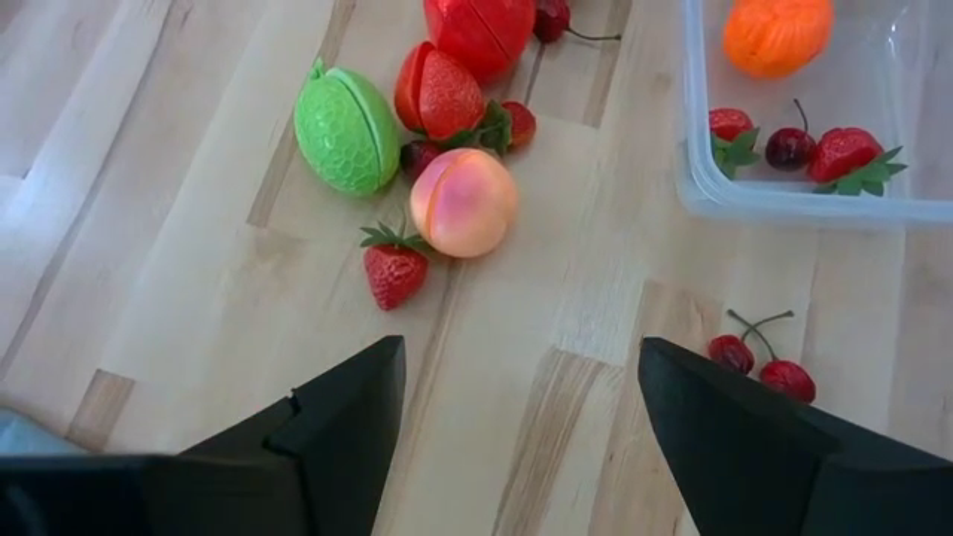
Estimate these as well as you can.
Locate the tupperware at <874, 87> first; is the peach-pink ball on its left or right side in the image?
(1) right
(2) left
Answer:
(2) left
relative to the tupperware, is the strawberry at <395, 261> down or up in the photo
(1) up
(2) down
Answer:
(2) down
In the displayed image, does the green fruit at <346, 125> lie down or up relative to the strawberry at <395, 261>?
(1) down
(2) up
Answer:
(2) up
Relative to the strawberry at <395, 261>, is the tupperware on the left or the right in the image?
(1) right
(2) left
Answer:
(1) right
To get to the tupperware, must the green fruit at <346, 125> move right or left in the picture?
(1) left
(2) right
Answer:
(2) right
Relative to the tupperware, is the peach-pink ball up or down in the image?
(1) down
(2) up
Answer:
(1) down
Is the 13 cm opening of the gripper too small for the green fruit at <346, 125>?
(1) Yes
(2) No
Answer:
(2) No
